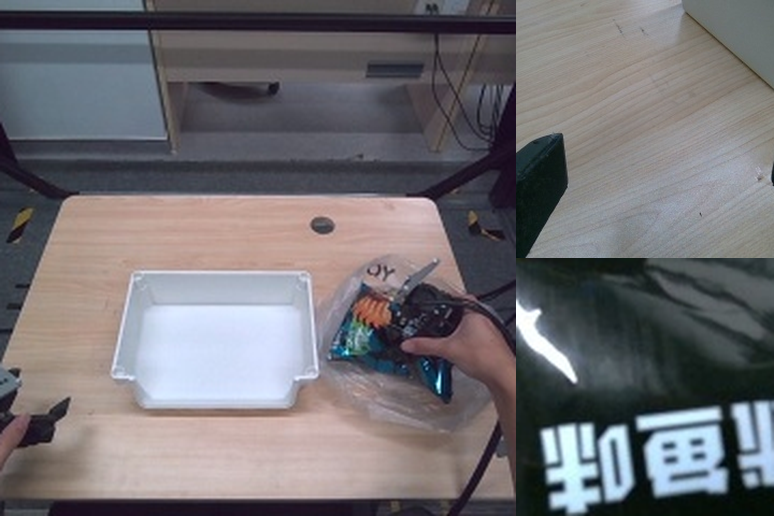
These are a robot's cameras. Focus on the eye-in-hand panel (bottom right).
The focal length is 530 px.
Camera distance of point column 608, row 342 (centimeters)? No need to be exact. -> 4
Camera distance of point column 664, row 281 (centimeters)? No need to be exact. -> 4
Camera distance of point column 708, row 369 (centimeters)? No need to be exact. -> 4
Camera distance of point column 691, row 359 (centimeters)? No need to be exact. -> 4
